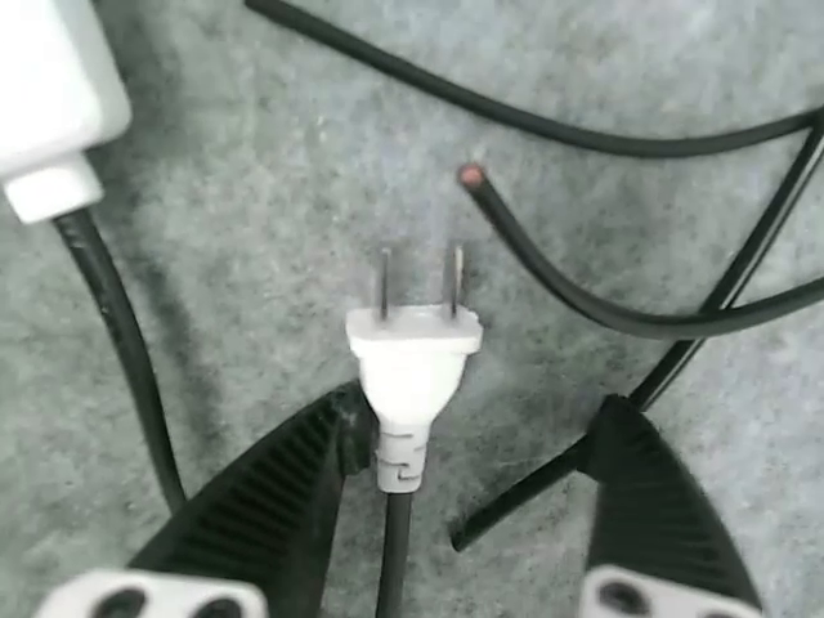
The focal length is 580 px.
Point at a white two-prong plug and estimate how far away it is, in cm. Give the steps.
Position in the image: (413, 348)
Endpoints: (360, 380), (465, 358)
Span in the image = sqrt((465 - 360)**2 + (380 - 358)**2) = 107 px
Real span ~ 2.0 cm
Depth = focal length * real span / span in the image = 580 * 2.0 / 107 = 10.8 cm
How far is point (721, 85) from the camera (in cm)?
11.0
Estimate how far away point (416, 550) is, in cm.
13.5
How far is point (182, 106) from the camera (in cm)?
9.2
